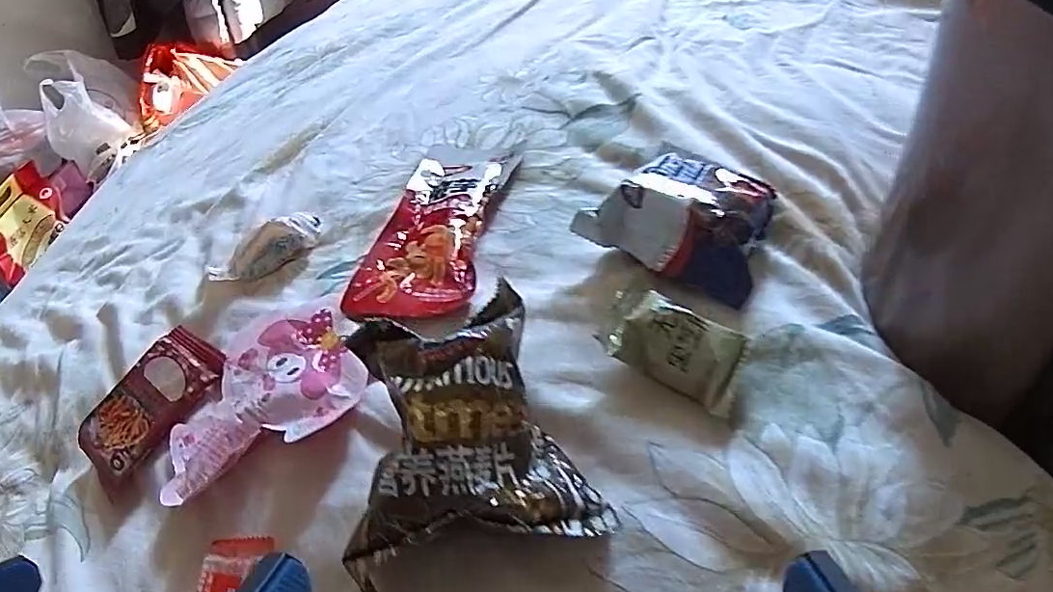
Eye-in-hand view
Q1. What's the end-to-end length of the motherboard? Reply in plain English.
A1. I can't see the motherboard here.

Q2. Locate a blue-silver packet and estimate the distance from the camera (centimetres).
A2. (681,214), 22.5 cm

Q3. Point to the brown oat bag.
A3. (469,436)

